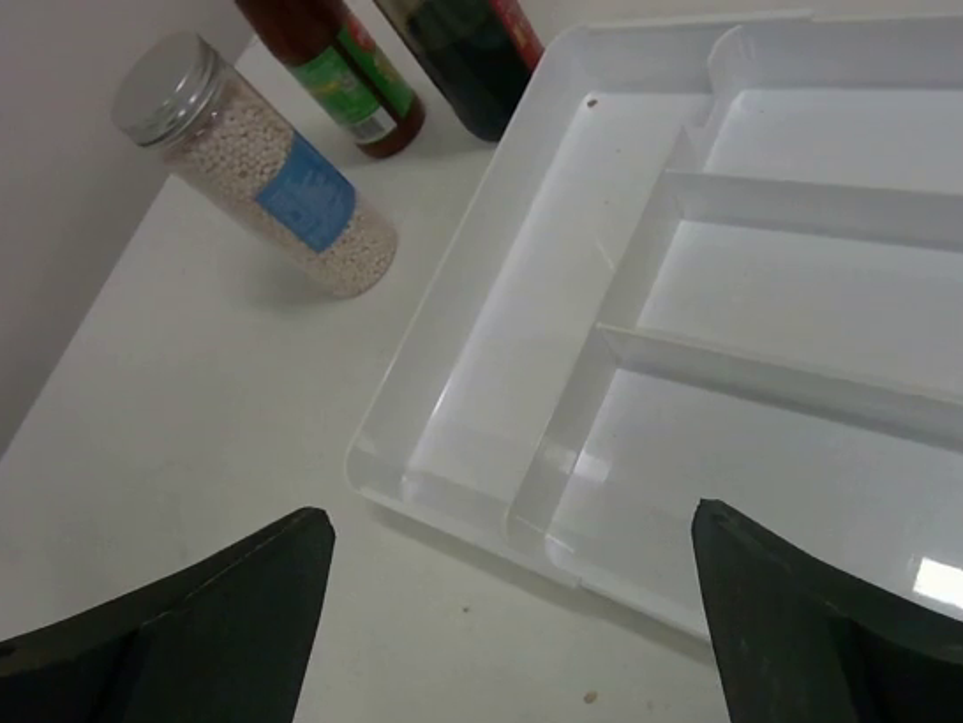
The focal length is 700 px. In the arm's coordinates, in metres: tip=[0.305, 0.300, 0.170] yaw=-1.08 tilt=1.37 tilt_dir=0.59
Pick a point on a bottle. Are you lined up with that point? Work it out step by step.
Bottle: at (313, 36)
Going straight down, the gripper lands at: (689, 632)
Offset right in the picture ≈ -0.149 m
Offset up in the picture ≈ 0.324 m
Picture right, in the arm's axes = (cos(yaw), sin(yaw)) = (cos(-1.08), sin(-1.08)) = (0.471, -0.882)
Picture up, in the arm's axes = (-sin(yaw), cos(yaw)) = (0.882, 0.471)
Move = offset right × picture right + offset up × picture up = -0.149 × (0.471, -0.882) + 0.324 × (0.882, 0.471) = (0.216, 0.284) m
Goal = tip + move = (0.305, 0.300) + (0.216, 0.284) = (0.521, 0.584) m
Length of the move = √(0.216² + 0.284²) = 0.357 m
Lined up (within 0.02 m)? 0.357 ≥ 0.02, so no
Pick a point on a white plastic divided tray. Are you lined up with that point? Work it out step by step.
White plastic divided tray: at (768, 268)
Going straight down, the gripper lands at: (689, 632)
Offset right in the picture ≈ 0.055 m
Offset up in the picture ≈ 0.151 m
Picture right, in the arm's axes = (cos(yaw), sin(yaw)) = (cos(-1.08), sin(-1.08)) = (0.471, -0.882)
Picture up, in the arm's axes = (-sin(yaw), cos(yaw)) = (0.882, 0.471)
Move = offset right × picture right + offset up × picture up = 0.055 × (0.471, -0.882) + 0.151 × (0.882, 0.471) = (0.159, 0.023) m
Goal = tip + move = (0.305, 0.300) + (0.159, 0.023) = (0.464, 0.323) m
Length of the move = √(0.159² + 0.023²) = 0.161 m
Lined up (within 0.02 m)? 0.161 ≥ 0.02, so no
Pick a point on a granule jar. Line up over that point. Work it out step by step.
Granule jar: at (184, 106)
Going straight down, the gripper lands at: (689, 632)
Offset right in the picture ≈ -0.163 m
Offset up in the picture ≈ 0.220 m
Picture right, in the arm's axes = (cos(yaw), sin(yaw)) = (cos(-1.08), sin(-1.08)) = (0.471, -0.882)
Picture up, in the arm's axes = (-sin(yaw), cos(yaw)) = (0.882, 0.471)
Move = offset right × picture right + offset up × picture up = -0.163 × (0.471, -0.882) + 0.220 × (0.882, 0.471) = (0.117, 0.247) m
Goal = tip + move = (0.305, 0.300) + (0.117, 0.247) = (0.422, 0.547) m
Length of the move = √(0.117² + 0.247²) = 0.273 m
Lined up before moving (within 0.02 m)? 0.273 ≥ 0.02, so no
